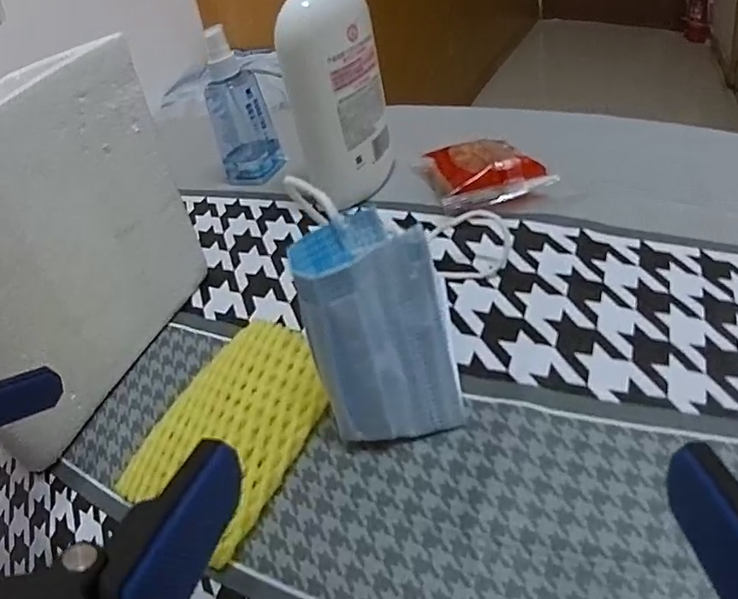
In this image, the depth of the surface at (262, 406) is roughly 22 centimetres.
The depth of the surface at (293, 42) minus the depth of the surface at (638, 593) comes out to 13 centimetres.
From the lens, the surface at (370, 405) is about 19 centimetres away.
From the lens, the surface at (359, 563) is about 18 centimetres away.
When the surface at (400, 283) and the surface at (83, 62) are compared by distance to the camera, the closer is the surface at (400, 283).
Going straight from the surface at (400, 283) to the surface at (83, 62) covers 19 centimetres.
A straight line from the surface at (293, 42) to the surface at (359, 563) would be 26 centimetres long.
